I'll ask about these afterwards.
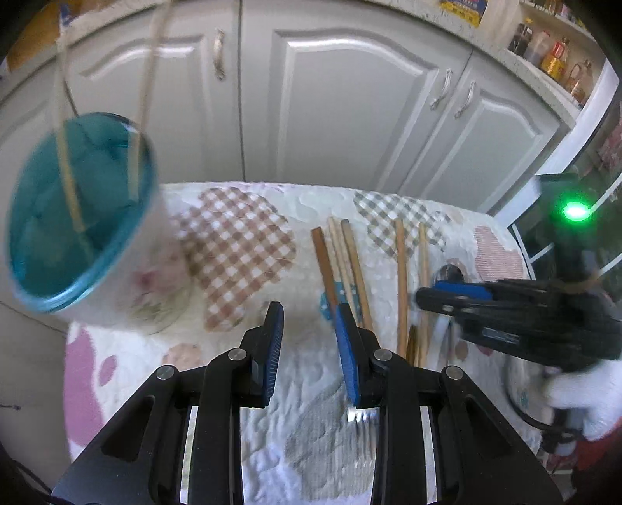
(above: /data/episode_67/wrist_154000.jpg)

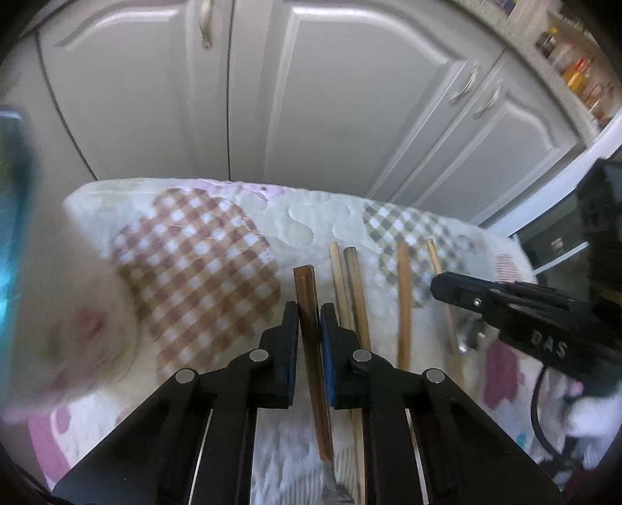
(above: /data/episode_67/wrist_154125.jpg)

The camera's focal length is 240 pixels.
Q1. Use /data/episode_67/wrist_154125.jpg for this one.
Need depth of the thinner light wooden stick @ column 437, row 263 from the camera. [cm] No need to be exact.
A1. Approximately 19 centimeters

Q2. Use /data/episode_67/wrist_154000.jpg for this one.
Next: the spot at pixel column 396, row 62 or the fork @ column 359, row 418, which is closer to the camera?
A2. The fork @ column 359, row 418

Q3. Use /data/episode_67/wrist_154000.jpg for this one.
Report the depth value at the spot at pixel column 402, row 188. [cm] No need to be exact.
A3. Approximately 66 centimeters

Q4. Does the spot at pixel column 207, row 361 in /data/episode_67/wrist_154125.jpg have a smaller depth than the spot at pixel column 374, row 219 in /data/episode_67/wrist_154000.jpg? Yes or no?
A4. Yes

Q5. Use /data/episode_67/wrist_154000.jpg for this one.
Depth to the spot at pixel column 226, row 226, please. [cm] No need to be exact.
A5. Approximately 22 centimeters

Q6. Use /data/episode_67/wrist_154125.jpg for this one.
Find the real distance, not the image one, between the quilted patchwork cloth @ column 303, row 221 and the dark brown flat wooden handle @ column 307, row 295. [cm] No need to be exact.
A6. Approximately 7 centimeters

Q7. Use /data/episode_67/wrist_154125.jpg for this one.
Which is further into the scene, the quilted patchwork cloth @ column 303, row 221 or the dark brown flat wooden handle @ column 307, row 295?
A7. The quilted patchwork cloth

